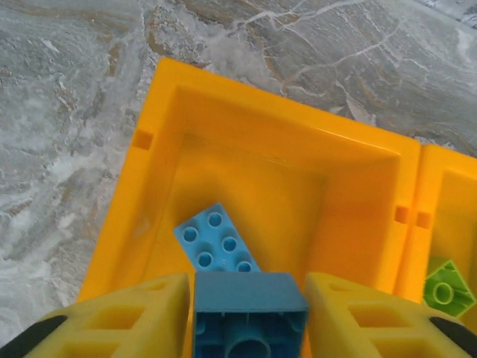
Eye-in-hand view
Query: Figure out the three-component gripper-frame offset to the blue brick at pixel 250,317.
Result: right: 0.0 inches; down: 0.0 inches; back: 0.4 inches
